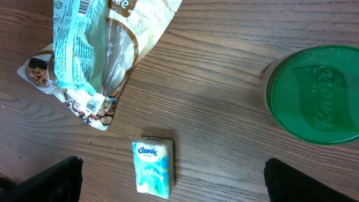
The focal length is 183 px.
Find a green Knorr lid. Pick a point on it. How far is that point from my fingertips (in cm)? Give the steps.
Where the fingertips would meet: pixel (177, 167), depth ≈ 9.5 cm
Green Knorr lid: pixel (314, 92), depth ≈ 11.8 cm
Forward = object depth - fingertip depth = 11.8 - 9.5 = 2.3 cm
Right of the fingertips ≈ 8.9 cm
Down from the fingertips ≈ -4.0 cm
Straight-line distance = √(forward² + right² + down²) = √(2.3² + 8.9² + (-4.0)²) = 10.0 cm
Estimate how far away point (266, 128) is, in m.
0.208
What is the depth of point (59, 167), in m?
0.078
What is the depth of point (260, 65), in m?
0.201
